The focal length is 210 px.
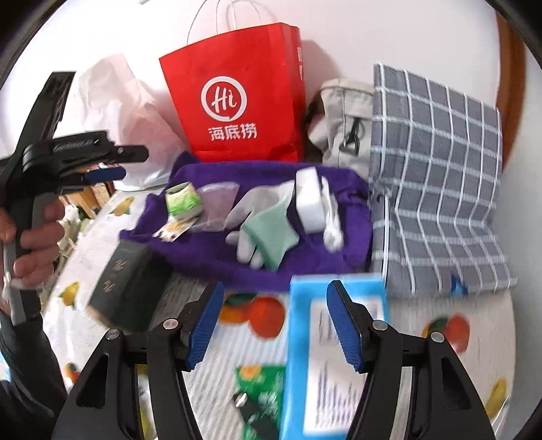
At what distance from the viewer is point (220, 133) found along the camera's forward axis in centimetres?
34.4

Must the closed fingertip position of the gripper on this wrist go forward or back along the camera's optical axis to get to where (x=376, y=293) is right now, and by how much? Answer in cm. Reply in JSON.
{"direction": "forward", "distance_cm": 3.4}

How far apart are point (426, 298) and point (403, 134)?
210mm

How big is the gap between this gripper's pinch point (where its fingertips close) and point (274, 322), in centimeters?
11.0

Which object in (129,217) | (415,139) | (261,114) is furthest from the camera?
(129,217)

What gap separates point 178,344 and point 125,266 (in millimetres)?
208

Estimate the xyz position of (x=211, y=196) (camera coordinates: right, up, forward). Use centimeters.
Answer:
(-11.0, 5.8, 34.8)

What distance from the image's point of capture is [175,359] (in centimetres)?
5.6

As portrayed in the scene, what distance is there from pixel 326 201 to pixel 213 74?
26.8cm

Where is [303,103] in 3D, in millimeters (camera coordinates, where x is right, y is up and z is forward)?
(53, 237, 336)

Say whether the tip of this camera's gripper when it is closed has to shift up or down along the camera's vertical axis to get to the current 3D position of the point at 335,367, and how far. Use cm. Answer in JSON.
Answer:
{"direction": "down", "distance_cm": 6.9}

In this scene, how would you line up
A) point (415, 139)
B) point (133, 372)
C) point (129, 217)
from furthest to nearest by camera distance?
1. point (129, 217)
2. point (415, 139)
3. point (133, 372)

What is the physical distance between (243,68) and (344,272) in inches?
12.28

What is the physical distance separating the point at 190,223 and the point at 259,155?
172 mm

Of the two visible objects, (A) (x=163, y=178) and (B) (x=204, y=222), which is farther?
(A) (x=163, y=178)

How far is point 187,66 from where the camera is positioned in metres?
0.245

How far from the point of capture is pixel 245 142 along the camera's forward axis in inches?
13.69

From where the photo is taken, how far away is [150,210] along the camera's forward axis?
1.032ft

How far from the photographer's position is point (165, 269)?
25.0 centimetres

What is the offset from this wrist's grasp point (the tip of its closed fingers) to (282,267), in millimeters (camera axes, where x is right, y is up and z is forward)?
(7, -8, 121)

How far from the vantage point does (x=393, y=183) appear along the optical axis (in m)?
0.248

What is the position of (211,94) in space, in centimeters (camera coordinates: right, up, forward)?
(-10.7, 22.7, 28.4)

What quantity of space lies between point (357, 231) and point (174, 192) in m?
0.300

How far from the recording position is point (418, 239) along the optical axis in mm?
233

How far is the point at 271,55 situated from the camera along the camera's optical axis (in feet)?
0.723

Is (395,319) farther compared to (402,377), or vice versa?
(395,319)
